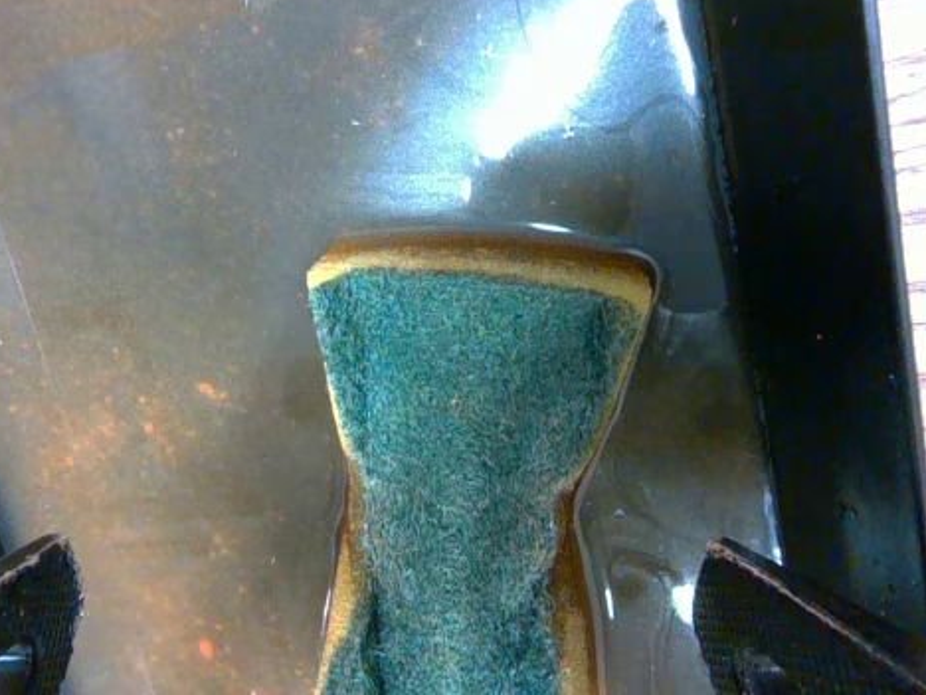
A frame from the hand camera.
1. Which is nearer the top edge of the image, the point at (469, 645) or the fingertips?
the fingertips
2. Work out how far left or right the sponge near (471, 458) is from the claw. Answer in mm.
right 13
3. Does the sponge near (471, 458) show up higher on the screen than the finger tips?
yes
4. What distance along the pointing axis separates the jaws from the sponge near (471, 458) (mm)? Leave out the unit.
8
